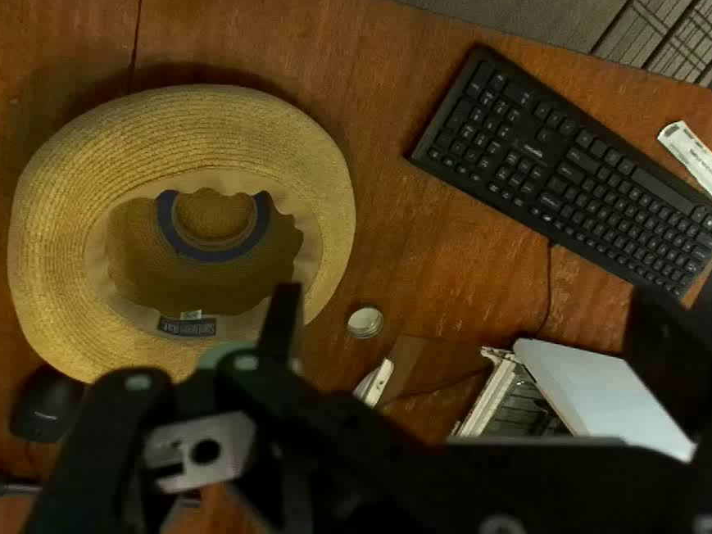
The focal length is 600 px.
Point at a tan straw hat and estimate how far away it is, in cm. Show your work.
Pixel: (73, 232)
Endpoints: (7, 242), (355, 218)
Size in the image = √((355 - 7)² + (242 - 218)²) = 349 px
Actual size ≈ 29.7 cm
Depth = focal length × actual size / size in the image = 600 × 29.7 / 349 = 51.1 cm
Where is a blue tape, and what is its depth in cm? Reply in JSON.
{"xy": [198, 254], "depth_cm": 62.7}
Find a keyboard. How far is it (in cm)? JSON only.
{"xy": [573, 174], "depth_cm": 68.1}
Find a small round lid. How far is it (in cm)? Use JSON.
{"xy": [364, 323], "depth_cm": 72.1}
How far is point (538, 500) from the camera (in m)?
0.084
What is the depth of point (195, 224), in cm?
61.7
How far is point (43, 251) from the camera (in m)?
0.474
